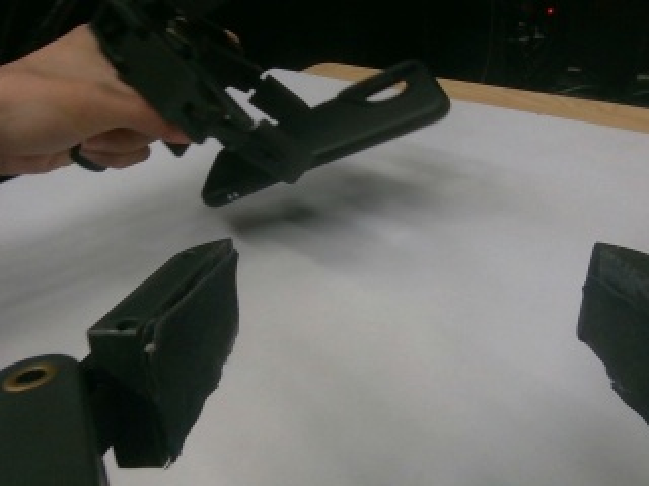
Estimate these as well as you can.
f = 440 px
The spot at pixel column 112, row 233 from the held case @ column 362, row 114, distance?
0.229 m
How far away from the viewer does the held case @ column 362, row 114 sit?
0.276 m
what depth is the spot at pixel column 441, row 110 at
0.251 m
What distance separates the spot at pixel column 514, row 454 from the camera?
0.175 m
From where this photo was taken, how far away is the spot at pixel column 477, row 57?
1.430 m
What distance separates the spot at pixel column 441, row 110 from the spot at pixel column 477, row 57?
1.373 m
